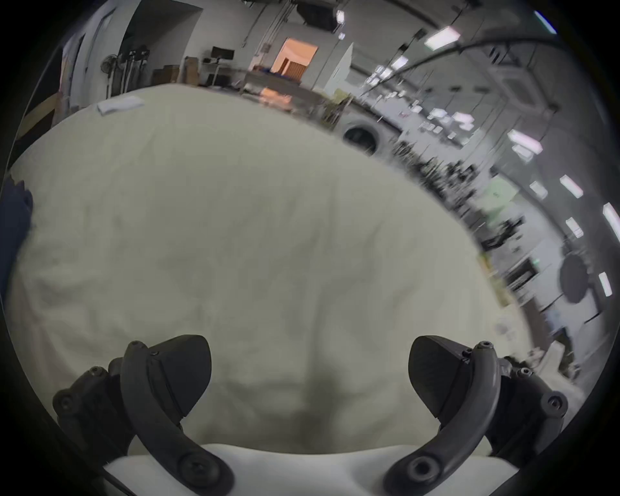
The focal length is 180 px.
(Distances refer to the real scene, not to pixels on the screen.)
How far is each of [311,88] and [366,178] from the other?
52.61 inches

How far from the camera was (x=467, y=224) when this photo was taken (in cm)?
424.6

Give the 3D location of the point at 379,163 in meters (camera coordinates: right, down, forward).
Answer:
(0.295, -0.367, 0.697)

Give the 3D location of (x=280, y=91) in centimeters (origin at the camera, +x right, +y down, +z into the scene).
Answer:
(-26.1, -134.8, 117.3)

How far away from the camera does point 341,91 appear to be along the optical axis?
484.2 centimetres

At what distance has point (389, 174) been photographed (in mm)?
624

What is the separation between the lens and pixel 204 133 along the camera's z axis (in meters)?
0.265

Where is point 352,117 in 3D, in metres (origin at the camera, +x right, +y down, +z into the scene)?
(0.389, -1.212, 1.377)

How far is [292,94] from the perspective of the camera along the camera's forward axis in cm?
119.0

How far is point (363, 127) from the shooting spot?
1.438m

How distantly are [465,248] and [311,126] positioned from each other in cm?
78.8

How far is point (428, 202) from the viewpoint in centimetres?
66.2

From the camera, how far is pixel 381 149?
5.069 ft

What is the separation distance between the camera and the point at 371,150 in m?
1.640

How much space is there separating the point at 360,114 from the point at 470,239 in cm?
138.3
